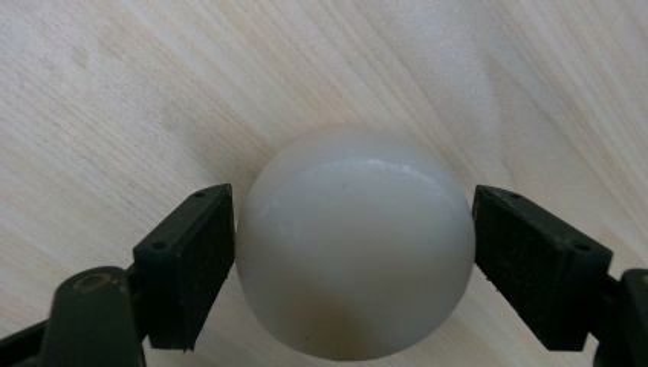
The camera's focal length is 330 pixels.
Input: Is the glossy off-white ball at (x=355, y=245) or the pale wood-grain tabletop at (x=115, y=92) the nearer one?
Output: Measured from the camera, the closer of the glossy off-white ball at (x=355, y=245) and the pale wood-grain tabletop at (x=115, y=92) is the glossy off-white ball.
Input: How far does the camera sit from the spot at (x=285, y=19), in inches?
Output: The estimated depth of the spot at (x=285, y=19) from the camera is 3.9 inches.
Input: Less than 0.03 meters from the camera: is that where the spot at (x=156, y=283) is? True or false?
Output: False.
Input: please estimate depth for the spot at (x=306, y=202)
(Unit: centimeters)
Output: The spot at (x=306, y=202) has a depth from the camera of 7.3 centimeters.
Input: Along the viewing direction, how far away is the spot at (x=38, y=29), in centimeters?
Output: From where the picture was taken, the spot at (x=38, y=29) is about 9.4 centimeters away.
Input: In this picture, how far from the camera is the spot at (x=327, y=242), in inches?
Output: The depth of the spot at (x=327, y=242) is 3.0 inches.
